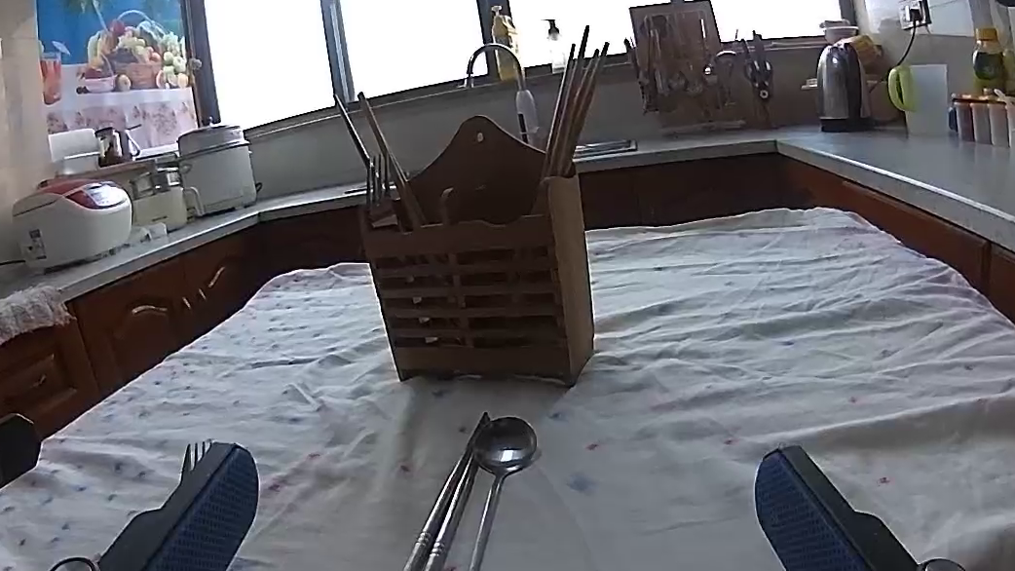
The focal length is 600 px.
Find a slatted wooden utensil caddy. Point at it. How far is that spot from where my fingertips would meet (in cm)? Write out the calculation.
Where the fingertips would meet: at (507, 438), depth ≈ 12.9 cm
Slatted wooden utensil caddy: at (487, 287), depth ≈ 40.8 cm
Ahead = object depth − fingertip depth = 40.8 − 12.9 = 27.9 cm
Right of the fingertips ≈ -1.1 cm
Down from the fingertips ≈ -2.6 cm
Total distance = √(ahead² + right² + down²) = √(27.9² + (-1.1)² + (-2.6)²) = 28.0 cm
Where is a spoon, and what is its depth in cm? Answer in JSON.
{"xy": [508, 446], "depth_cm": 31.6}
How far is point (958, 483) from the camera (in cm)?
20.5
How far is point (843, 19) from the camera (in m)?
1.794
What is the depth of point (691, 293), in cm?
52.8
